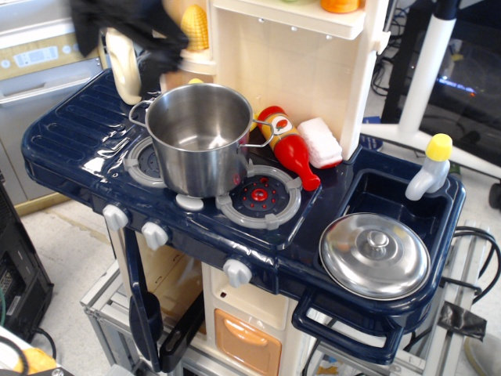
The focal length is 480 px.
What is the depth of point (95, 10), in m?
0.331
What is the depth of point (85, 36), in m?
0.344
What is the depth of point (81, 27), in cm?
33.6
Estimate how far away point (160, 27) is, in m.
0.311
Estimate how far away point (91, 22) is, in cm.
33.9
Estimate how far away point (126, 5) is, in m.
0.304
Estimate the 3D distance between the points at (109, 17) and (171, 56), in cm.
5.3
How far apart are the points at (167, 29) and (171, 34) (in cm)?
0.5
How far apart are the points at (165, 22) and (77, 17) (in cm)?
6.6
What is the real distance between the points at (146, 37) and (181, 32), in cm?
2.8
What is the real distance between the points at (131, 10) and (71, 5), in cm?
5.0
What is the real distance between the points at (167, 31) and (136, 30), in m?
0.030
